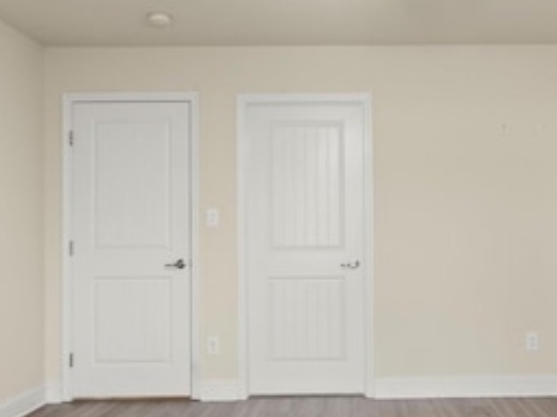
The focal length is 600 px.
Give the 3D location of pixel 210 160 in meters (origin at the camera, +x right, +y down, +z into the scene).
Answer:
(-0.43, -0.32, 4.25)

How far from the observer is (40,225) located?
4.31 m

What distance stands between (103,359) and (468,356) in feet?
8.24

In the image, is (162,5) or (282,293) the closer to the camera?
(162,5)

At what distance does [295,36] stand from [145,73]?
1093 mm

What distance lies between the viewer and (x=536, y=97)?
4.02m

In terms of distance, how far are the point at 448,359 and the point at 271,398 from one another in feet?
4.10

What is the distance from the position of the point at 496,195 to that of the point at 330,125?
1.25 m

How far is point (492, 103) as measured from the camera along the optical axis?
4.05m

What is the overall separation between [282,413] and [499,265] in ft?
5.78

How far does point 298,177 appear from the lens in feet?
13.9

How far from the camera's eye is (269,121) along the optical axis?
4255 millimetres

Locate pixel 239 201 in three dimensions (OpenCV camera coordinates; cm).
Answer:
(-24, -3, 420)

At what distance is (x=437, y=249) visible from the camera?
404 cm

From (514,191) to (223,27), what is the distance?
219 cm

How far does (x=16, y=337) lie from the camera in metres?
3.96

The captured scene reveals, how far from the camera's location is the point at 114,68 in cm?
437

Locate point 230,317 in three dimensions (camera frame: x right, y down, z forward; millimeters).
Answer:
(-306, 762, 4175)

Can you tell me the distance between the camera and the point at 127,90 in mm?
4345

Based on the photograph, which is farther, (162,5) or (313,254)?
(313,254)
